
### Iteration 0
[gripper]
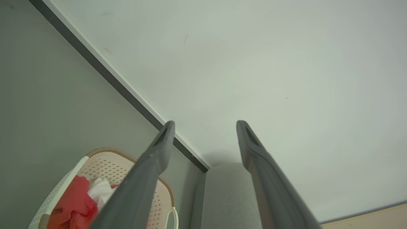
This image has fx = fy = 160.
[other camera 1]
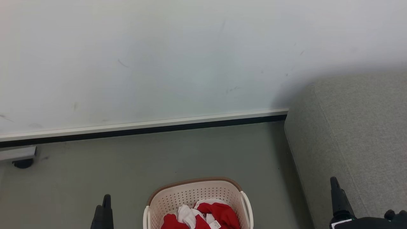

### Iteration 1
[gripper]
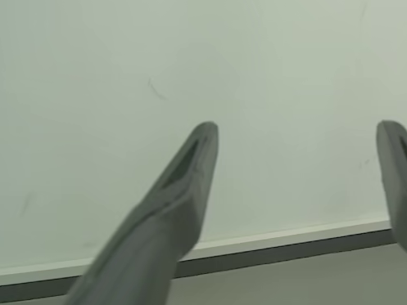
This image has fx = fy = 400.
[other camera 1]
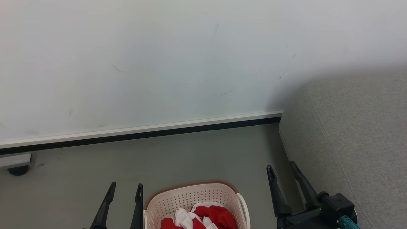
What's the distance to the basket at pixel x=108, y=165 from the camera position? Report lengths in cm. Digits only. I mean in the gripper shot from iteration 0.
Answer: 39.1
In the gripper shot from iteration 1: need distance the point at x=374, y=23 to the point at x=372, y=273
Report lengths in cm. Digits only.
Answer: 46.2
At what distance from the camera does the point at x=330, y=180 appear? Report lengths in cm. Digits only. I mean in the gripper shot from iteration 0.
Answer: 98.2
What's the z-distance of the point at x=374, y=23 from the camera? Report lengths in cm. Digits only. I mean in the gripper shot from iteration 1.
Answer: 55.4
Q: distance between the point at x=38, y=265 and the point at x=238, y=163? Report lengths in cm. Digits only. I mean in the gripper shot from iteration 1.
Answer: 35.4
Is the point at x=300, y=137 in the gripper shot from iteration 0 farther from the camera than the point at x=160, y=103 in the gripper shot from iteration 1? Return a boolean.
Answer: true
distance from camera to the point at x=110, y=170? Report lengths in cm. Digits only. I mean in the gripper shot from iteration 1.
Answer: 64.6
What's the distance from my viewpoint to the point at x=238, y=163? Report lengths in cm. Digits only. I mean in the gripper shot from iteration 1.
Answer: 66.2
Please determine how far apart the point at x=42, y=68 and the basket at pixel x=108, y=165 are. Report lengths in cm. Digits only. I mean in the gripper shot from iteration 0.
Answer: 36.6
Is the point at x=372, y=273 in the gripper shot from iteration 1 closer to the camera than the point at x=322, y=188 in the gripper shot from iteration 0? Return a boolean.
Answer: true
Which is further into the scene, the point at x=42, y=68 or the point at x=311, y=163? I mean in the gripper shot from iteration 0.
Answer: point at x=311, y=163
